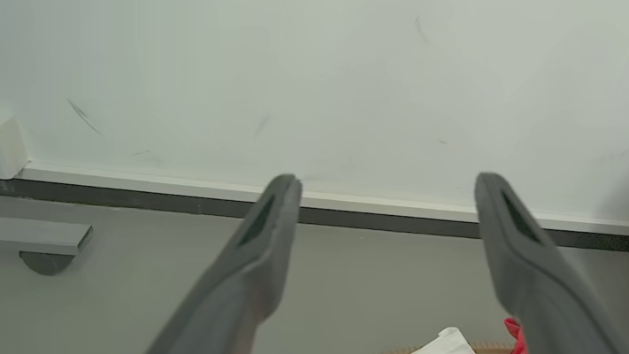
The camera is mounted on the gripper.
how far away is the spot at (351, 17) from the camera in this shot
About 56 centimeters.

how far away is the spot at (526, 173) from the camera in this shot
About 68 centimeters.

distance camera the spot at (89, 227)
About 65 centimeters.

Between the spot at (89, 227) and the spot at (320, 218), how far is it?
About 35 centimeters.

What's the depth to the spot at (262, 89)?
About 64 centimeters.

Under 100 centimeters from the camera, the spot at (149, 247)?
Yep.

